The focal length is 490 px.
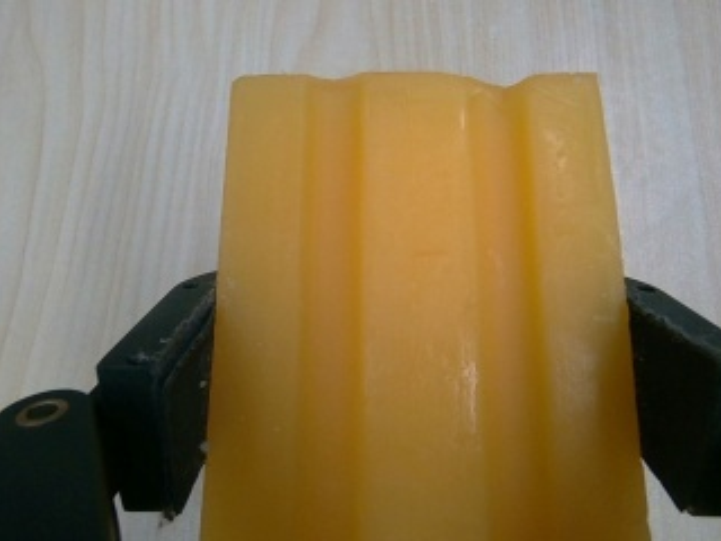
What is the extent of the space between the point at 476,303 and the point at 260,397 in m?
0.04

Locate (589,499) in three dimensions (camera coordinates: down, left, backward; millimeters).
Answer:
(34, -34, -71)

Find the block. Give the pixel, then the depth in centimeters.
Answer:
[420, 314], 7.6 centimeters

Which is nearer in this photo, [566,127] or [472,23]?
[566,127]

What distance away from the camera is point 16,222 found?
18.4 centimetres

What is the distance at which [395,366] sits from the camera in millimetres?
75

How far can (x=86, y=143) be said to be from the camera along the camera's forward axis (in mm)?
191

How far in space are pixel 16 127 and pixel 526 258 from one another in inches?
8.12

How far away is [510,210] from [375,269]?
0.081ft

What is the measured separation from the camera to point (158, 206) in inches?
7.20

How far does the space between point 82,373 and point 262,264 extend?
12.6 cm

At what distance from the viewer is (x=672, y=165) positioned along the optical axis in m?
0.18

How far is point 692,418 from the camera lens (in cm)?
6.8

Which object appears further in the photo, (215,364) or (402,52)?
(402,52)

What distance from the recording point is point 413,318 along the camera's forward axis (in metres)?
0.08

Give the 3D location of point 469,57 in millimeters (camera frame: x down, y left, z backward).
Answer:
(-83, -43, -191)

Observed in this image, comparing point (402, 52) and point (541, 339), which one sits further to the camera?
point (402, 52)

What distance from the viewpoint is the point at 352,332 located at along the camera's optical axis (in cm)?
7.6
